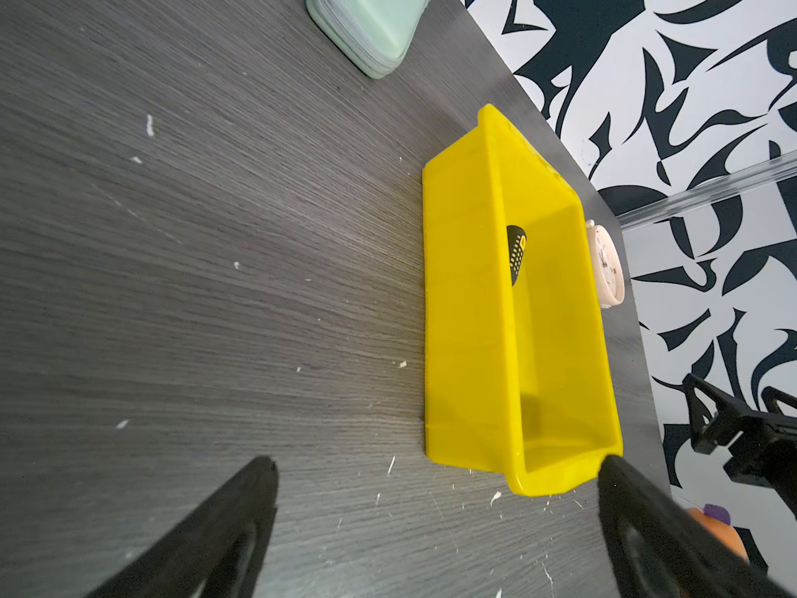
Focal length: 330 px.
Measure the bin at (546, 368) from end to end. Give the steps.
Physical size ~ 23.8 cm
Opposite edges: (514, 127), (525, 495)
Apparent size = sqrt((525 - 514)**2 + (495 - 127)**2) = 368 px
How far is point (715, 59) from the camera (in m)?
0.52
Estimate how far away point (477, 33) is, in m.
0.47
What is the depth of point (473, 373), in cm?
20.3
